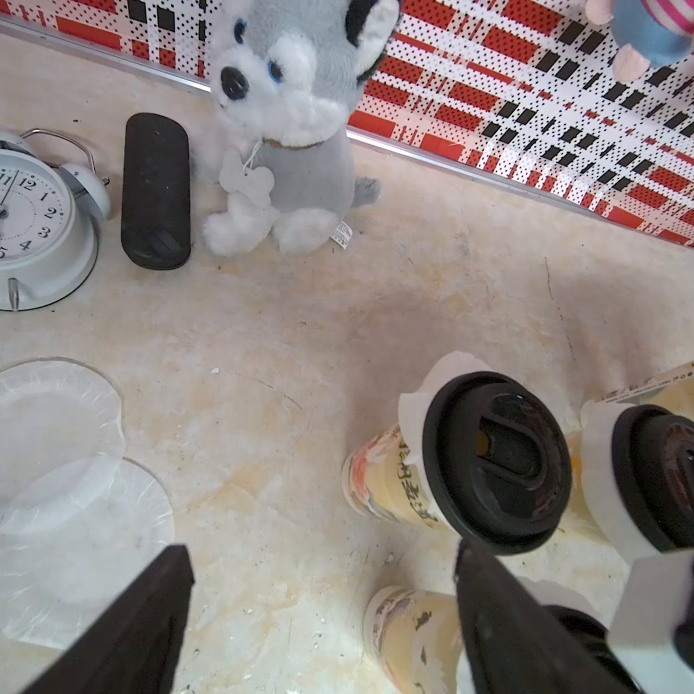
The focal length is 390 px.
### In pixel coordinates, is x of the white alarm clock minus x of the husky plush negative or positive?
negative

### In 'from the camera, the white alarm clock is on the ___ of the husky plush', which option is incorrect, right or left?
right

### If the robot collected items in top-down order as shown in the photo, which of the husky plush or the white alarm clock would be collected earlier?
the husky plush

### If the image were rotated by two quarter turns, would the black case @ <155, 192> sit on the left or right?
right

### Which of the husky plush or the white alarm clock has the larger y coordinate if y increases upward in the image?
the husky plush

